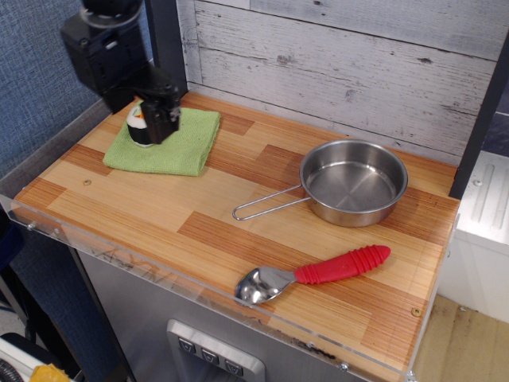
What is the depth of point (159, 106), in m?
0.359
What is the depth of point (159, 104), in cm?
35.8
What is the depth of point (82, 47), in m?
0.311
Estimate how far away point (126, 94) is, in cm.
42.1
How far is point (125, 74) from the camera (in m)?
0.350
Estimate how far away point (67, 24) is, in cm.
32.0
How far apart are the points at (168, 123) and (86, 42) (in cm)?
9.9
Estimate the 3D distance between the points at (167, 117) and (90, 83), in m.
0.059
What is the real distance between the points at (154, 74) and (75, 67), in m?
0.054
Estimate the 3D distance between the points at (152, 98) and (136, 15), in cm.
6.1
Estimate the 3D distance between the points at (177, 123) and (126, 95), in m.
0.062
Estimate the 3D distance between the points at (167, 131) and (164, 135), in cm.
0.4
